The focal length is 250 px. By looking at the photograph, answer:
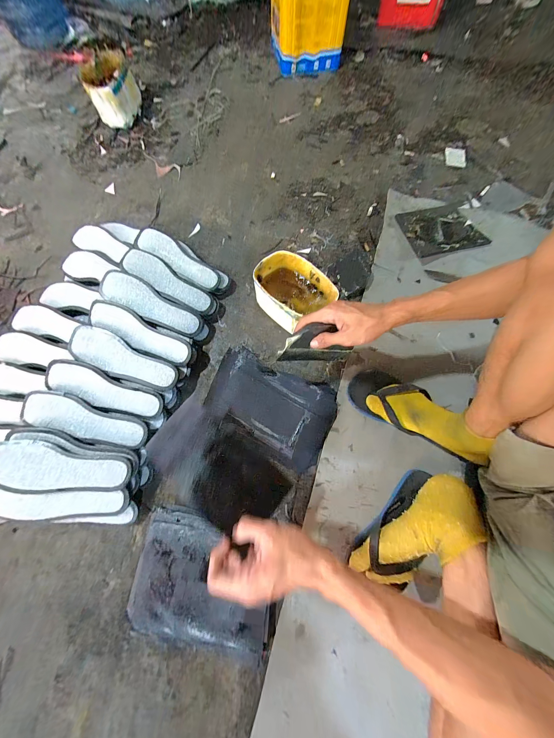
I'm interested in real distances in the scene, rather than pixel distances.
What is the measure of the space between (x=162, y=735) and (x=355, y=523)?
483 millimetres

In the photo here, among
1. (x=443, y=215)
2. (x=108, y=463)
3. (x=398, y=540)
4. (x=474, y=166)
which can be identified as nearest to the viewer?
(x=398, y=540)

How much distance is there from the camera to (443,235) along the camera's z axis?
65.6 cm

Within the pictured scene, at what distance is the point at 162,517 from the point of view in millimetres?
505

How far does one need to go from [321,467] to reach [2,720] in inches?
27.88

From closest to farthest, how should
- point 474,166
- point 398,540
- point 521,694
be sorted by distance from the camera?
1. point 521,694
2. point 398,540
3. point 474,166

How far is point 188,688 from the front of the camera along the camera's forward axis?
17.59 inches

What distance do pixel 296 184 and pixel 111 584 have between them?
1.13m

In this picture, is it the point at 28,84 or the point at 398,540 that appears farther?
the point at 28,84

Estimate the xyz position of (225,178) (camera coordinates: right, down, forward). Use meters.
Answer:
(-0.164, -0.614, 0.801)

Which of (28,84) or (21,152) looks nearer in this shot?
(21,152)

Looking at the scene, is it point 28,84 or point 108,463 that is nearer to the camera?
point 108,463

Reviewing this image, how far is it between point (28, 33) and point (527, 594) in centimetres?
228.3

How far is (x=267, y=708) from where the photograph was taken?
1.386 feet

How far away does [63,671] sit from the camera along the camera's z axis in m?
0.46

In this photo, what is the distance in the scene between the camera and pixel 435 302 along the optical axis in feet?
1.19

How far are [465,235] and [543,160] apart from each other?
0.53m

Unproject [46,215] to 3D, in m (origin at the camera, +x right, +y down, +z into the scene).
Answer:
(-0.720, -0.479, 0.775)

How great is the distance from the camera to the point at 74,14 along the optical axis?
3.544ft

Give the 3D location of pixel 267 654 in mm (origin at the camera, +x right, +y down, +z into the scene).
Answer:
(-17, 512, 445)

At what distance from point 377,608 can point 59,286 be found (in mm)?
875

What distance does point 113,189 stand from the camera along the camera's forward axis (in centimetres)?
81.8

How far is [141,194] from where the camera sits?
0.82m
